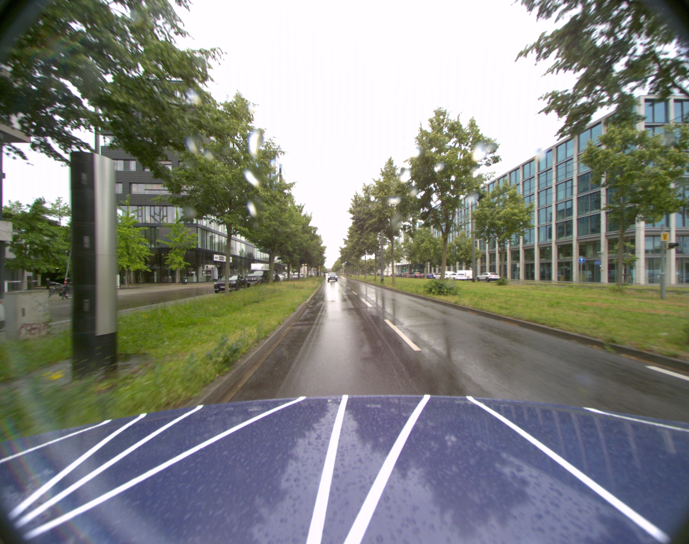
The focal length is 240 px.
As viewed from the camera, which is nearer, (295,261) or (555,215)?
(295,261)

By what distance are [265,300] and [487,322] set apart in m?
9.67

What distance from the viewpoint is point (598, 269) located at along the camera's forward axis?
40.3 m

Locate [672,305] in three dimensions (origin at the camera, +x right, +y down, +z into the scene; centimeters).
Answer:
(1621, 154, 1199)

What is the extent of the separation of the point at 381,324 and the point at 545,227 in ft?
177

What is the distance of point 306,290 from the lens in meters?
20.7

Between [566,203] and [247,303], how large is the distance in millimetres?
54798

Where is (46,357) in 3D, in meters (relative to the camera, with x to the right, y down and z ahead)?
(-5.35, 1.47, 4.32)

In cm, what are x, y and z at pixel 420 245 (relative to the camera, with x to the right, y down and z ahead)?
(1394, -544, 4518)

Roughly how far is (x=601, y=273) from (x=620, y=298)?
31.0 m

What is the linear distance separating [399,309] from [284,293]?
26.0 ft

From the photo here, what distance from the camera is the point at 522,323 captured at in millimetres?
7498

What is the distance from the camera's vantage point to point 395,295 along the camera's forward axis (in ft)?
59.6

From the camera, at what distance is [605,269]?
118 feet

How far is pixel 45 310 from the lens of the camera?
17.9 feet

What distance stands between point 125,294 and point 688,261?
66.2m

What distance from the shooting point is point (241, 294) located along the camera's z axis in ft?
51.8

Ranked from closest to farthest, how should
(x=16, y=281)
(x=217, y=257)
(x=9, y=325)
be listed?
(x=9, y=325), (x=16, y=281), (x=217, y=257)

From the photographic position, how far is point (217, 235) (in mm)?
40824

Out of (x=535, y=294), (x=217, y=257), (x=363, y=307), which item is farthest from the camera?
(x=217, y=257)

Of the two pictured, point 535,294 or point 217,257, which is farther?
point 217,257

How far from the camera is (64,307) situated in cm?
314

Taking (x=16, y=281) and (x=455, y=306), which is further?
(x=16, y=281)
